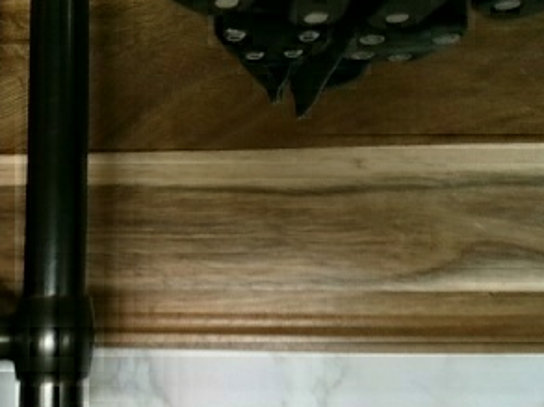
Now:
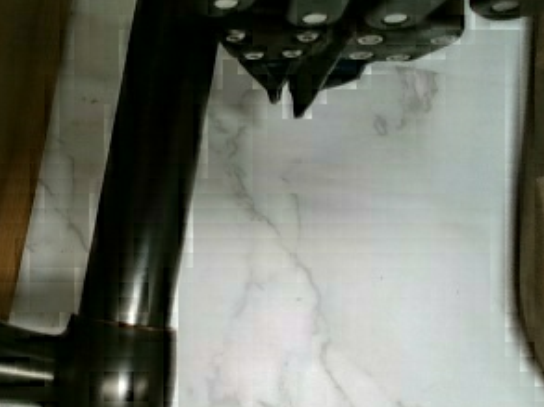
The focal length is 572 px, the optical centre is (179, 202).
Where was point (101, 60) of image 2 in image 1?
out of view
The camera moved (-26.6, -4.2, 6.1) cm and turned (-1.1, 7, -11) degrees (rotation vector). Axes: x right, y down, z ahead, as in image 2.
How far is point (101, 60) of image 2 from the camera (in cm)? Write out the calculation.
In image 1: out of view, so can't triangulate
Depth ≈ 20.9 cm
